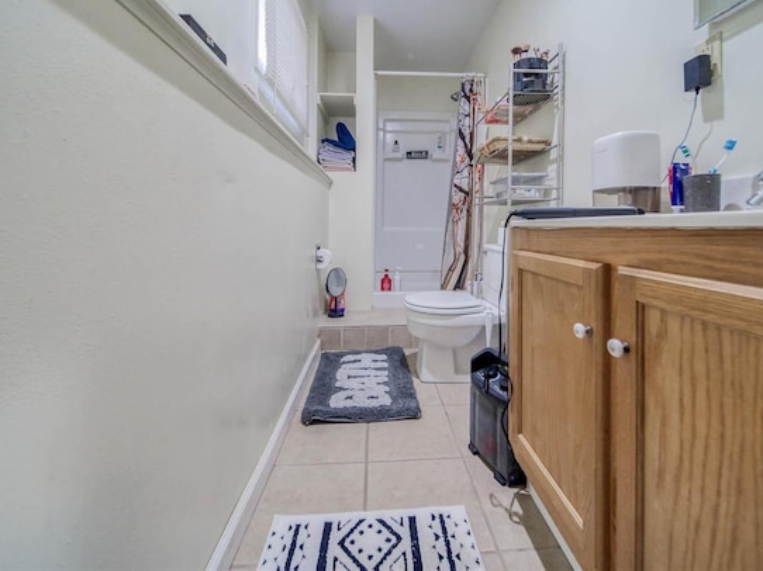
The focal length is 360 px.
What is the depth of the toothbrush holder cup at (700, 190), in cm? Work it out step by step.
Endpoints: (702, 173), (702, 212)
True size: about 9.3 cm
Apparent size = 212 - 173 = 39 px
Distance from the camera = focal length * true size / apparent size = 360 * 9.3 / 39 = 85.8 cm
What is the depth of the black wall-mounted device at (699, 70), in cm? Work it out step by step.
Endpoints: (696, 55), (696, 91)
True size: about 9.7 cm
Apparent size = 91 - 55 = 36 px
Distance from the camera = focal length * true size / apparent size = 360 * 9.7 / 36 = 97.0 cm
